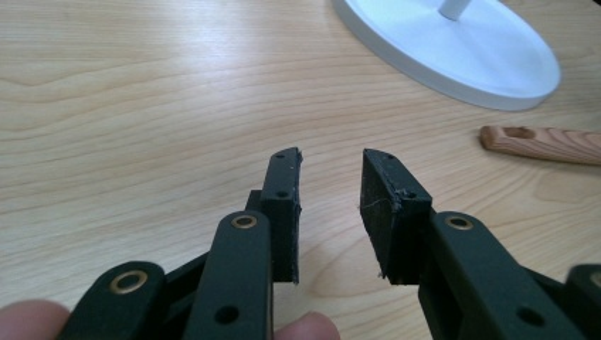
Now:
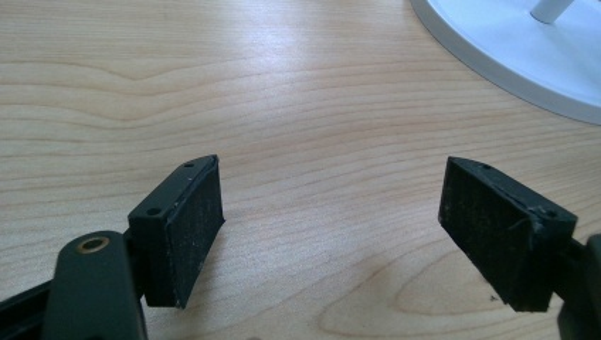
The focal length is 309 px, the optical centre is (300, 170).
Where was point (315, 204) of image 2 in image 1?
[232, 202]
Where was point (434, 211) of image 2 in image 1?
[351, 199]
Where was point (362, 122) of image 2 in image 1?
[281, 118]
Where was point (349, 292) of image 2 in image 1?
hidden
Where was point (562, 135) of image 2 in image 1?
[466, 120]
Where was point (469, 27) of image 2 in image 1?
[384, 24]
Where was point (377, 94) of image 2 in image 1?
[297, 90]
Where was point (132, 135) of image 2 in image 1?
[27, 146]
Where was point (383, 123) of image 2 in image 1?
[302, 119]
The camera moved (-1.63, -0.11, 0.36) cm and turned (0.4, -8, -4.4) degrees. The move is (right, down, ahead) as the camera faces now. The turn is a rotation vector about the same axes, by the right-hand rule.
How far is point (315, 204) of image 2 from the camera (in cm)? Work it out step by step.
Match in image 1: (232, 202)
Lens distortion: small
Corrected for the turn = (232, 202) rotated by (-0.4, 8, 4.4) degrees = (274, 200)
Disparity in x = 274 - 315 = -41 px
Pixels from centre = 274 - 300 = -26 px
Depth = (focal length × move right - pixels from centre × move ahead) / disparity = (309 × (-1.63) - (-26) × 0.36) / (-41) = (-503.67 - (-9.36)) / (-41) = -494.31 / (-41) = 12.1 cm
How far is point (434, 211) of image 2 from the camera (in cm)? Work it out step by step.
Match in image 1: (351, 199)
Lens distortion: small
Corrected for the turn = (351, 199) rotated by (-0.4, 8, 4.4) degrees = (394, 208)
Disparity in x = 394 - 434 = -40 px
Pixels from centre = 394 - 300 = 94 px
Depth = (focal length × move right - pixels from centre × move ahead) / disparity = (309 × (-1.63) - 94 × 0.36) / (-40) = (-503.67 - 33.84) / (-40) = -537.51 / (-40) = 13.4 cm
